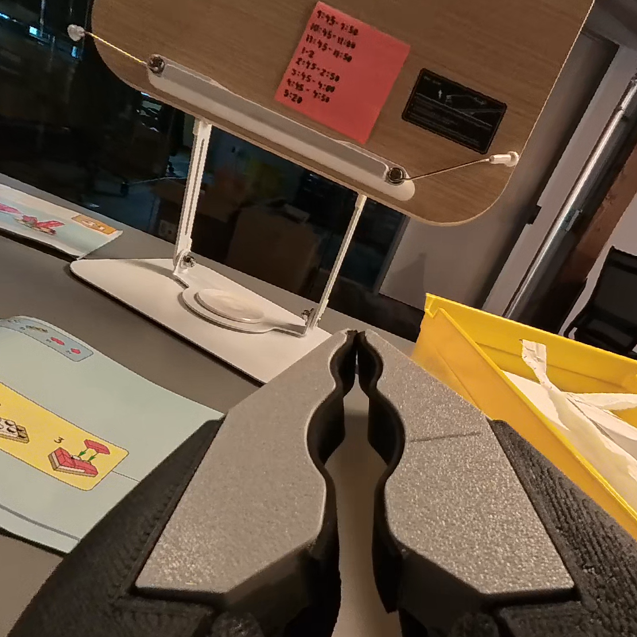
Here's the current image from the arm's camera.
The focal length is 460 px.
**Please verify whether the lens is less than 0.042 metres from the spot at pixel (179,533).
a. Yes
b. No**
b. No

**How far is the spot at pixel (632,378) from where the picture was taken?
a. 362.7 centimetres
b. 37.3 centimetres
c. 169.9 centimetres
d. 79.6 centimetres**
b. 37.3 centimetres

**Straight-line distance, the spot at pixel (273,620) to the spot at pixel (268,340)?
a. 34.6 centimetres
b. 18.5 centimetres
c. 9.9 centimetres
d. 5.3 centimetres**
a. 34.6 centimetres

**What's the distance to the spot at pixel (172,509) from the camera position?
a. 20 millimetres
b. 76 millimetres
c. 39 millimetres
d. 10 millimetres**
b. 76 millimetres

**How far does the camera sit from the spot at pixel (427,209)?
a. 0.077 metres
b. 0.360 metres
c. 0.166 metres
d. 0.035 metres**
b. 0.360 metres

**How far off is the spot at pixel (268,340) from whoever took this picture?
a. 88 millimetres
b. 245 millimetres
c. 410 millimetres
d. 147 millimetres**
c. 410 millimetres

